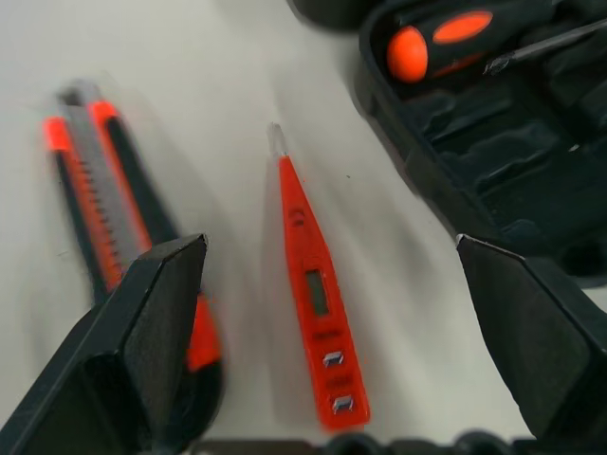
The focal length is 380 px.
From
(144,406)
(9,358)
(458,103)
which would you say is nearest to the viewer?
(144,406)

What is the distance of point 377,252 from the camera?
150mm

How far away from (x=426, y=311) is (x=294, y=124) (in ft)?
0.320

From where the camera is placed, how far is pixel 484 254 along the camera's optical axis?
9.1 centimetres

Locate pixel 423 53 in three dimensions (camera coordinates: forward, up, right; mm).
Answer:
(157, 75, 51)

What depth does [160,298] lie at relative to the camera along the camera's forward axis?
0.232 ft

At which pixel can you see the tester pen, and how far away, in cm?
(312, 294), 13.3 cm

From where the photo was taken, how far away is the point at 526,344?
0.073m

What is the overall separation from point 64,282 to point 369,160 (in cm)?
13.3

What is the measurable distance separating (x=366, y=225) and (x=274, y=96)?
75 mm

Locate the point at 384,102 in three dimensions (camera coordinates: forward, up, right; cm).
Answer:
(14.7, 5.0, 3.2)

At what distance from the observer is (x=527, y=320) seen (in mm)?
73

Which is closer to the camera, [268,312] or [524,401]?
[524,401]

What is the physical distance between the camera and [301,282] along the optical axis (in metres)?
0.135

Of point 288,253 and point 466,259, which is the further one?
point 288,253

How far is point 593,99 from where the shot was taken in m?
0.158

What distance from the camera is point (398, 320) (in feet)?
0.466

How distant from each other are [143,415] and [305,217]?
94mm
